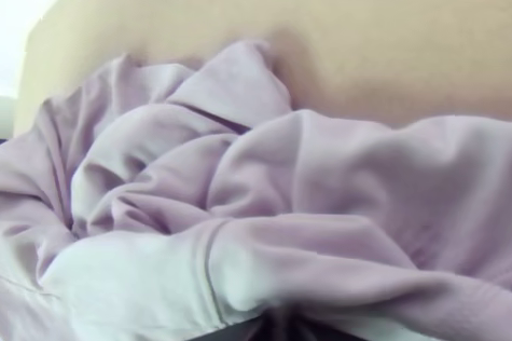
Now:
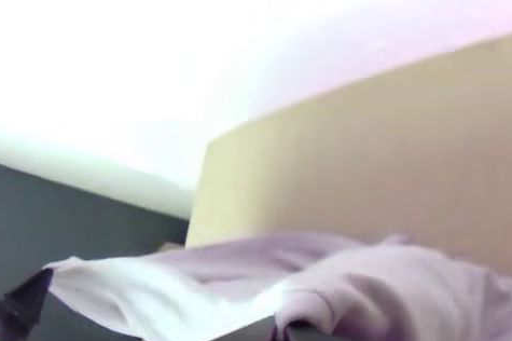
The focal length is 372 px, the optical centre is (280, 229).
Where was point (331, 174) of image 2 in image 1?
[139, 18]
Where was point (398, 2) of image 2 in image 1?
out of view
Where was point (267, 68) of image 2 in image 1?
out of view
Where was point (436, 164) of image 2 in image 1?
out of view
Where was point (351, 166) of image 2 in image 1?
out of view
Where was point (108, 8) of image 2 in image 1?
out of view
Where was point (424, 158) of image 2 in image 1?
out of view
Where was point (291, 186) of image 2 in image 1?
[95, 54]
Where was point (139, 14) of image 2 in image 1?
out of view
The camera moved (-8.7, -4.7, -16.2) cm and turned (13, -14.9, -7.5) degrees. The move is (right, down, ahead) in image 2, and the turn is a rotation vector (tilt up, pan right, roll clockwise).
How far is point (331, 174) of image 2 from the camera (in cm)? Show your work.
Same point in image 1: (139, 18)
Lens distortion: too large to triangulate
Depth by eye ≈ 46.0 cm
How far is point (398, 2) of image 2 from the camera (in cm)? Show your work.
Same point in image 1: out of view, so can't triangulate
Depth by eye ≈ 34.3 cm
